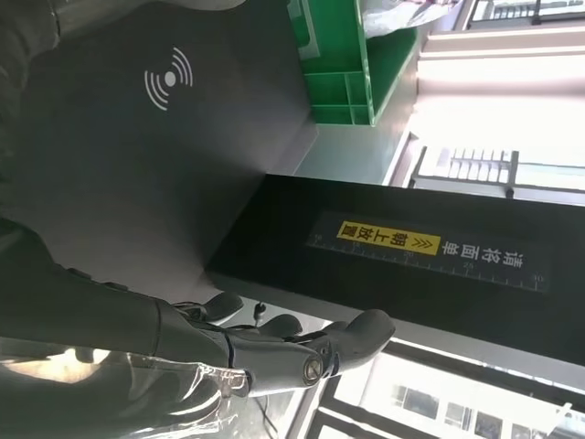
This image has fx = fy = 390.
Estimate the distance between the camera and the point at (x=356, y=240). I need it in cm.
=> Approximately 36.5 cm.
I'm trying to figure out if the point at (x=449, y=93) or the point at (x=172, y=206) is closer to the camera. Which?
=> The point at (x=172, y=206).
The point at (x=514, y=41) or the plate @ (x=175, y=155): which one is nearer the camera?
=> The plate @ (x=175, y=155).
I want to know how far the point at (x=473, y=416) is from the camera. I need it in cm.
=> Approximately 265.0 cm.
